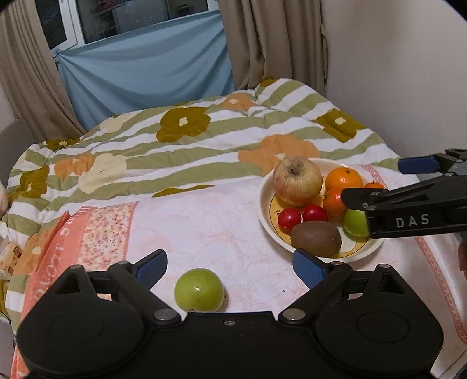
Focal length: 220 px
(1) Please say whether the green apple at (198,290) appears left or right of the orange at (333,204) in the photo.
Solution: left
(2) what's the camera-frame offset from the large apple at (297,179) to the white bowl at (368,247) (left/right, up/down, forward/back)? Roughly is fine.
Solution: right 0.08 meters; down 0.09 meters; back 0.06 meters
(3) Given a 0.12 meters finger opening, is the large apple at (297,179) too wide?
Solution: no
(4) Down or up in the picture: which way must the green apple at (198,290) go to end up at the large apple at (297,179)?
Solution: up
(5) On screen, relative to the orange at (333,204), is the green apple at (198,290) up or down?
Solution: down
